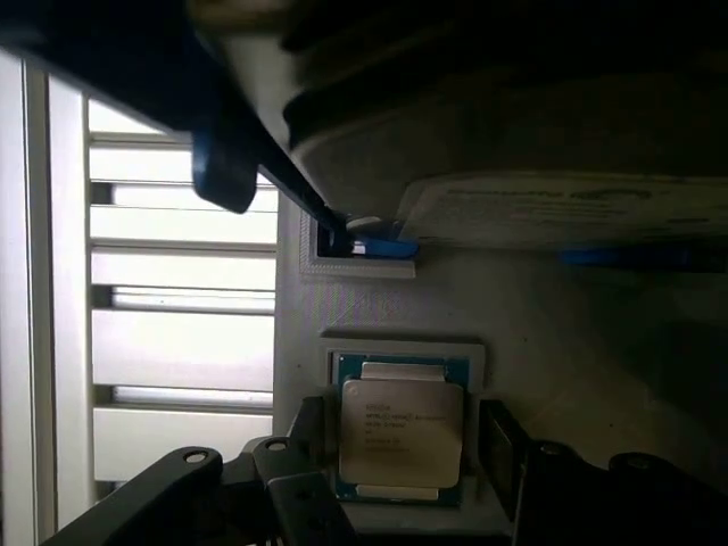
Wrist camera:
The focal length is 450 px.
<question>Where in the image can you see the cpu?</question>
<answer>(400, 438)</answer>
